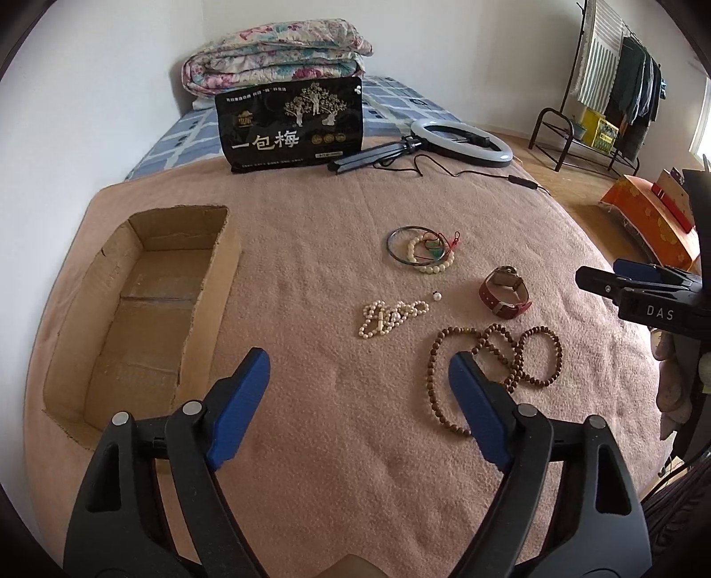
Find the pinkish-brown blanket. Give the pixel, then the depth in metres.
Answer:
(310,248), 0.313 metres

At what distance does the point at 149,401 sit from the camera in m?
0.178

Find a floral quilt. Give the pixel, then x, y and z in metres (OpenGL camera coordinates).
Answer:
[276, 58], at (-0.303, 0.836, -0.748)

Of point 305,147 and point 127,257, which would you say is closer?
point 127,257

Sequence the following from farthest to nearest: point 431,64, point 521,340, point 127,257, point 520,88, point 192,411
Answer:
1. point 520,88
2. point 431,64
3. point 127,257
4. point 521,340
5. point 192,411

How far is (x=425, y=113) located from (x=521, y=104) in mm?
1431

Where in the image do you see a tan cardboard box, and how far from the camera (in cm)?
(133, 311), 23.4 cm

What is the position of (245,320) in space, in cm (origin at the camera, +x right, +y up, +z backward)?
(-10.7, -3.8, -24.9)

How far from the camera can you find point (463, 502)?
15.1 cm

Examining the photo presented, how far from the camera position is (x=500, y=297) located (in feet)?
0.919

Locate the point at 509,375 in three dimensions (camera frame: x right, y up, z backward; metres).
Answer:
(0.138, -0.085, -0.209)

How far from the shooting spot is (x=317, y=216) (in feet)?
1.153

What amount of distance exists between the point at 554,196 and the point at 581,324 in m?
1.251

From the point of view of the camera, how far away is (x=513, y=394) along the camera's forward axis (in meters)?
0.210

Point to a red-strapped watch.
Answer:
(504,293)

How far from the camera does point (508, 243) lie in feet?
1.116

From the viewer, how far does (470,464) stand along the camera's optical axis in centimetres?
17.2

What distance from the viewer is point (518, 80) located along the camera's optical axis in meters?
1.301

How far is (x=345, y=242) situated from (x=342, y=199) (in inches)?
3.62

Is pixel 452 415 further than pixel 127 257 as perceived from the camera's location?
No

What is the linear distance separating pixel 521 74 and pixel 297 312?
2170mm
